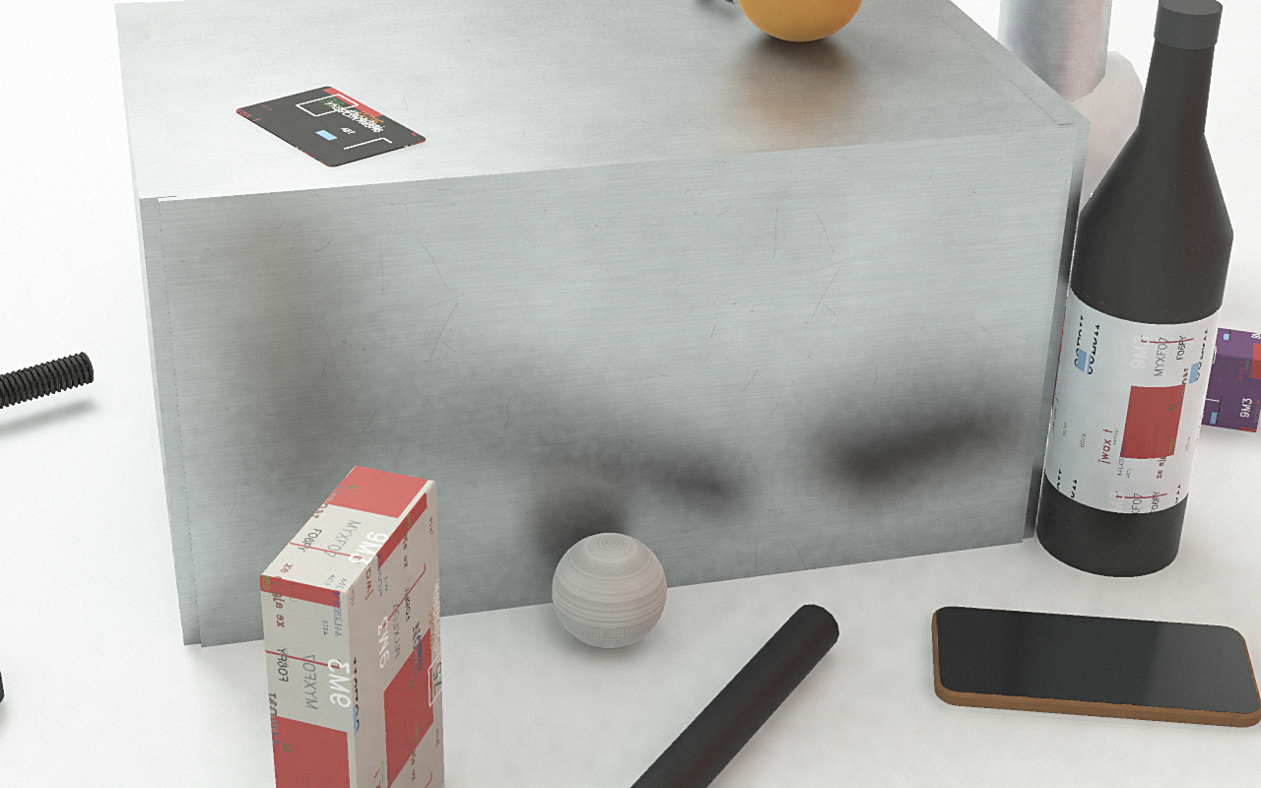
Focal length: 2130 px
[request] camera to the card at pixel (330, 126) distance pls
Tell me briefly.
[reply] Close to 1007 mm.
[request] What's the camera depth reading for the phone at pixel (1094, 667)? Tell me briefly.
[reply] Estimated at 1037 mm.
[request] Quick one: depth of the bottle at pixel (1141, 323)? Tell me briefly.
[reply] 1047 mm or so.
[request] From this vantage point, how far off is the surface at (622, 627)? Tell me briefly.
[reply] Roughly 1027 mm from the viewpoint.
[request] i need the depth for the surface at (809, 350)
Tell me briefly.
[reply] That's 1053 mm.
